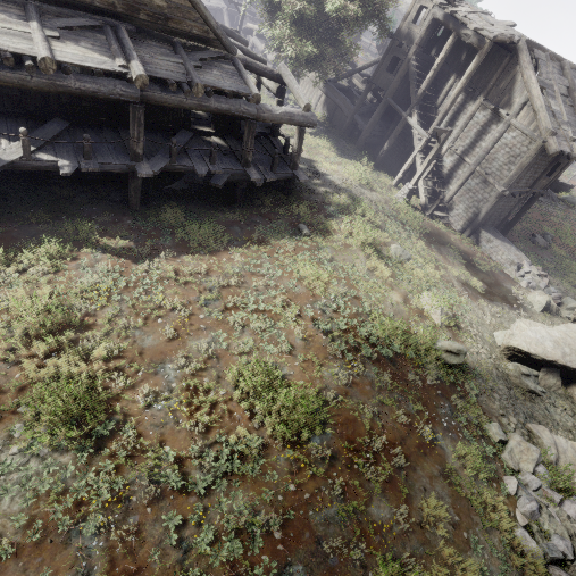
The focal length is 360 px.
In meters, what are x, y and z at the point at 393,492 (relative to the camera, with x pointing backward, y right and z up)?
(-7.45, 2.23, -4.32)

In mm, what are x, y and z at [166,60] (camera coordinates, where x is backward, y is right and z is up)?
(-12041, -3877, 7256)

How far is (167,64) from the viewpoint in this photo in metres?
12.0

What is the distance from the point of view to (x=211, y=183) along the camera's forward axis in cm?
1405

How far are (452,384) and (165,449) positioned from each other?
28.2 feet

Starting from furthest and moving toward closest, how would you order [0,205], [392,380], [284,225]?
[284,225] > [0,205] > [392,380]

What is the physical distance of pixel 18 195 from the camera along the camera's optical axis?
1218 centimetres

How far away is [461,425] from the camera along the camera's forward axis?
390 inches

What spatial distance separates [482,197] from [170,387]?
21.3 m

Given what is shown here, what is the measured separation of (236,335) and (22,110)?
993 centimetres

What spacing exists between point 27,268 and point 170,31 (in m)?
9.07

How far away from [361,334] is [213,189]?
9.00 m

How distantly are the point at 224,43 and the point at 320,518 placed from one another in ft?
50.1

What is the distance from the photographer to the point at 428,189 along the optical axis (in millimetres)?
22980

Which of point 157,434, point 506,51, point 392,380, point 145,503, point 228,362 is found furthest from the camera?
point 506,51

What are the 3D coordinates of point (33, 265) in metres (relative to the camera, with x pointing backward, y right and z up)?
(-10.39, -7.08, 0.61)

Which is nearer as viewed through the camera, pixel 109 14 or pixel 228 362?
pixel 228 362

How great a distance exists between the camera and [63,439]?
22.9 ft

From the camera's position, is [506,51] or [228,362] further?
[506,51]

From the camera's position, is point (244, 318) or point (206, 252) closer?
point (244, 318)

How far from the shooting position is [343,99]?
2862cm

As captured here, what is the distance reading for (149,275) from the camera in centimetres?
1098

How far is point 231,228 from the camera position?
14.2 meters
